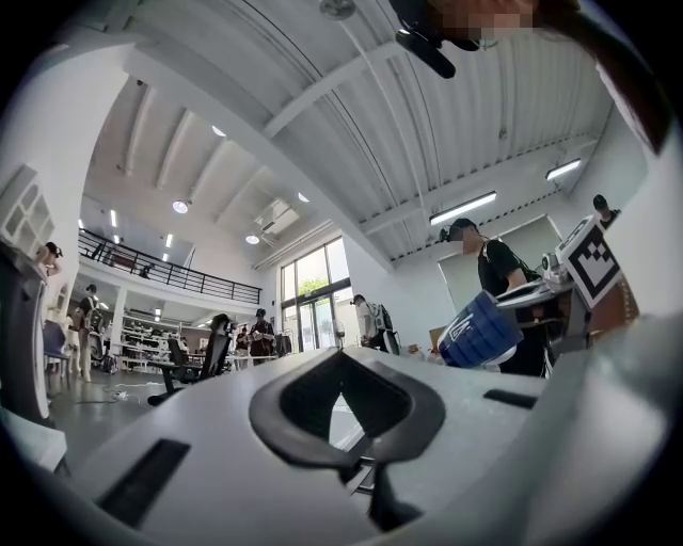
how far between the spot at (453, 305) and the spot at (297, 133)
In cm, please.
Roughly 425.1 centimetres in a straight line.

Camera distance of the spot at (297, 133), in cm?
That's 125.0 centimetres.

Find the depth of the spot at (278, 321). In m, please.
6.162 metres from the camera.

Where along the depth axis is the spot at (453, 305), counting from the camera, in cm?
That's 327.9 centimetres.

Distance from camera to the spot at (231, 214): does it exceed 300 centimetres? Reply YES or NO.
YES

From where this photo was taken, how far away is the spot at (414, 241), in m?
Maybe 3.503 metres.

